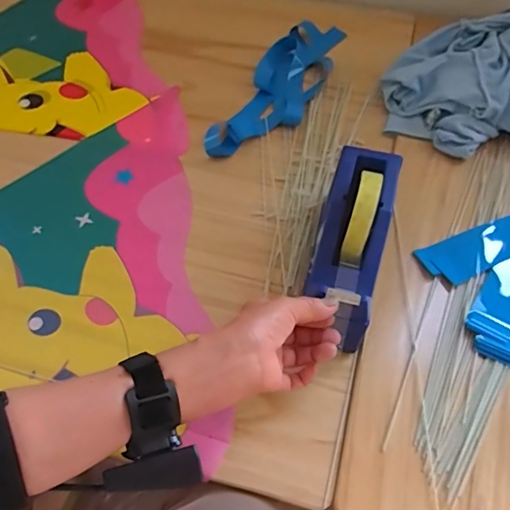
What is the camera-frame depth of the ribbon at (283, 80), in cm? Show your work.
Opposite edges: (312, 23), (212, 157)
Real size across the view ≈ 23.7 cm
Size in pixels = √((312 − 212)² + (157 − 23)²) = 167 px
Focal length ≈ 480 px
Distance = focal length × real size ÷ size in pixels = 480 × 23.7 ÷ 167 = 68.1 cm
